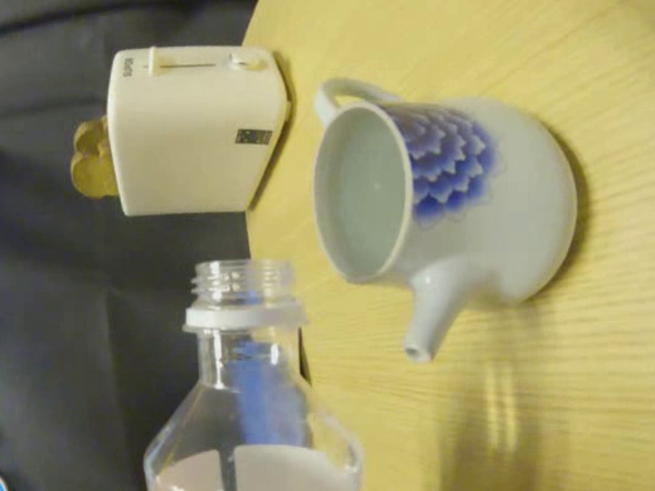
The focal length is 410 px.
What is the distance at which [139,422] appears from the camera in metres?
0.405

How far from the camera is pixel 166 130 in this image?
325 mm

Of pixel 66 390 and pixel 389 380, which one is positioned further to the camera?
pixel 66 390

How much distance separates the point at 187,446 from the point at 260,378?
28 millimetres

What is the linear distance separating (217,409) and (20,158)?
24.66 inches

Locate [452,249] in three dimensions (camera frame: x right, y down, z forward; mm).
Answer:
(34, 0, 106)

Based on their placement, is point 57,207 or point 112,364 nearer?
point 112,364

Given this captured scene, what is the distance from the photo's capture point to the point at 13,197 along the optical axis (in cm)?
45.5

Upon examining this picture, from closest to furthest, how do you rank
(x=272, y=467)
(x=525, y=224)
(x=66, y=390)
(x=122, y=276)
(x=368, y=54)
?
(x=272, y=467)
(x=525, y=224)
(x=368, y=54)
(x=66, y=390)
(x=122, y=276)

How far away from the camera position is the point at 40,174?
48.5 cm

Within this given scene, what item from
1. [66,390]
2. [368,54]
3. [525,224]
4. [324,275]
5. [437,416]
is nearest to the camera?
[525,224]

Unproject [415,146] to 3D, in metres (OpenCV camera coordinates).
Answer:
(0.022, -0.029, 0.097)

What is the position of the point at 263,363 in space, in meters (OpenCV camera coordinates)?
(-0.016, 0.033, 0.096)

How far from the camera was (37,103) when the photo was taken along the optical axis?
52.9cm

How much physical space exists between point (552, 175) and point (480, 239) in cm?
3.4

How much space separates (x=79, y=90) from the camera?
0.569 meters

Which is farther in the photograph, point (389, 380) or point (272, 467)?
point (389, 380)

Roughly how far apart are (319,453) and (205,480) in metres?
0.030

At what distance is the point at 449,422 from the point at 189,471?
14.6 cm

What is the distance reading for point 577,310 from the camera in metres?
0.120

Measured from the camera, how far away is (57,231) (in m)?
0.461

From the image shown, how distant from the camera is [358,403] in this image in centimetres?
27.2

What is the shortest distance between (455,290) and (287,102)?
301 millimetres
